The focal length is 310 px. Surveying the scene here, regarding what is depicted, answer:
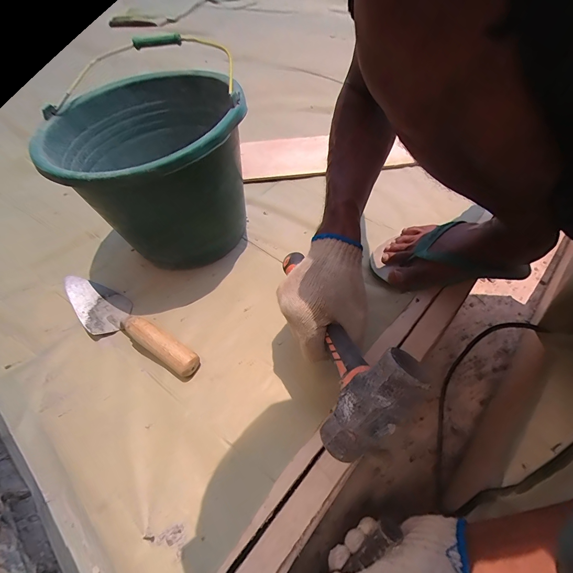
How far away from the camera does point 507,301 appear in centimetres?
70.5

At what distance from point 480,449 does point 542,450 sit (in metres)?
0.121

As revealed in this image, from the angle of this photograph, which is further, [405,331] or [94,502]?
[405,331]

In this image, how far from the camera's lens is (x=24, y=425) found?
1.303 ft

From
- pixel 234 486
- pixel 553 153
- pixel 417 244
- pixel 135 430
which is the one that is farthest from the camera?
pixel 417 244

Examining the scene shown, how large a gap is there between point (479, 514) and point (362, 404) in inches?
9.85

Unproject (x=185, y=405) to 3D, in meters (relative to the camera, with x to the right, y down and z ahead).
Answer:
(-0.133, 0.155, 0.403)

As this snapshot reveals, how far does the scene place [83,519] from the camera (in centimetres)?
33.9

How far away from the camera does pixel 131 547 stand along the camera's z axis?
1.050ft

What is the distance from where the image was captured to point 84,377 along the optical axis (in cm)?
43.8

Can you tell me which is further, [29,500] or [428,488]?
[428,488]

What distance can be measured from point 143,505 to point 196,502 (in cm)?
5.9

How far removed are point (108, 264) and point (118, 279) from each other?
0.141ft

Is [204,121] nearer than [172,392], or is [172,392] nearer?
[172,392]

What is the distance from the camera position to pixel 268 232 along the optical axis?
1.938 feet

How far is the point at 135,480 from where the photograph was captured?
1.170 ft

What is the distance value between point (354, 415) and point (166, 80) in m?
0.568

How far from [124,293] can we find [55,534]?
313 mm

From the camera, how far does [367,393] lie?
242mm

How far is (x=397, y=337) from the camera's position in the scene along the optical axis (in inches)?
17.36

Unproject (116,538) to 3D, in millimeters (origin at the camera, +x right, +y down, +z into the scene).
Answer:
(-181, 267, 326)

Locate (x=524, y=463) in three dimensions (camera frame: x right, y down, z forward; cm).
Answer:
(26.5, 19.7, 34.2)

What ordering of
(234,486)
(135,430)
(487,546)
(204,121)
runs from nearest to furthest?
(487,546) < (234,486) < (135,430) < (204,121)
